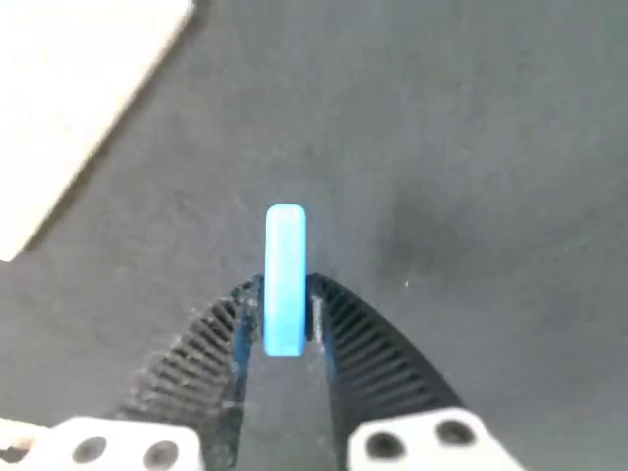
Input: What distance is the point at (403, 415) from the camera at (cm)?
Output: Roughly 8.2 cm.
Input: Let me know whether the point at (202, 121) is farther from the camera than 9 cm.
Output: Yep.
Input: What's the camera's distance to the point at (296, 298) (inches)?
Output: Roughly 4.9 in.
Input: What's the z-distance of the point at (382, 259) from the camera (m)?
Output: Roughly 0.173 m.
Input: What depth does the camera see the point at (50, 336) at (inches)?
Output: Roughly 7.6 in.
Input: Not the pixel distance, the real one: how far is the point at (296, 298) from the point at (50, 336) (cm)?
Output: Roughly 13.0 cm.
